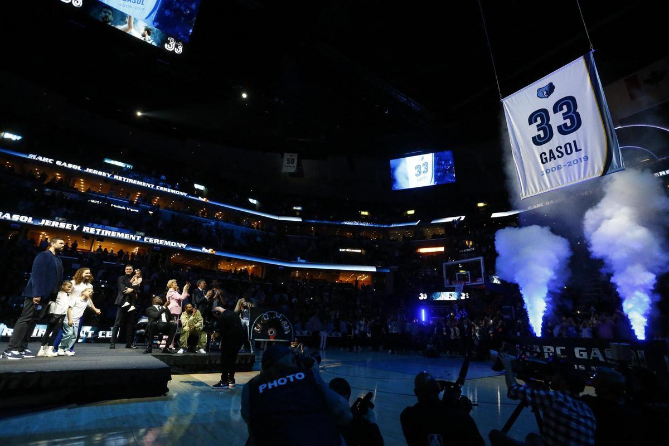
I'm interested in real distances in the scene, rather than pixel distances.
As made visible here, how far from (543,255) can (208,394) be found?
15752mm

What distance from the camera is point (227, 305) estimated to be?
301 inches

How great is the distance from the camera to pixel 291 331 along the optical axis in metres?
9.11

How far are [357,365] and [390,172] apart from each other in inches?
481

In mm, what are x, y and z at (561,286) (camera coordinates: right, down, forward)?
(13395, 3740, 18062)

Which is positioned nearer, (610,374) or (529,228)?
(610,374)

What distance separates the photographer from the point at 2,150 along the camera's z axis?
1923 cm

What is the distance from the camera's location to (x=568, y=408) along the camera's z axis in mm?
2328

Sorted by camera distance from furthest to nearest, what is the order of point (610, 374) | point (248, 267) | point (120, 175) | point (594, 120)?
point (248, 267)
point (120, 175)
point (594, 120)
point (610, 374)

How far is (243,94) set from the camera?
1510 centimetres

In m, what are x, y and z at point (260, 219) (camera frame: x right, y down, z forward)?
(-7.60, -0.32, 31.42)

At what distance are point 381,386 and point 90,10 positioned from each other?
12.1 metres

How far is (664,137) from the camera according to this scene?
15.5 meters

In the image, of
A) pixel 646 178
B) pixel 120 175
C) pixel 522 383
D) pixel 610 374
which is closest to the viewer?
pixel 610 374

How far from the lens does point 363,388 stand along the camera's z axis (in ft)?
21.9

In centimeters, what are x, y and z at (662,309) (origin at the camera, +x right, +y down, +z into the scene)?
(1319, 349, 1229)

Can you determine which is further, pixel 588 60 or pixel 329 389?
pixel 588 60

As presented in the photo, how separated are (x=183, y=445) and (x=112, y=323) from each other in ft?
36.1

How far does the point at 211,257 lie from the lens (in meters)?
28.8

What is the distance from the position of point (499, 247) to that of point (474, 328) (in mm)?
7099

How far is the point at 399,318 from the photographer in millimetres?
18203

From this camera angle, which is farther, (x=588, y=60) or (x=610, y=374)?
(x=588, y=60)

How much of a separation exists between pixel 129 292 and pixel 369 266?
77.1 feet
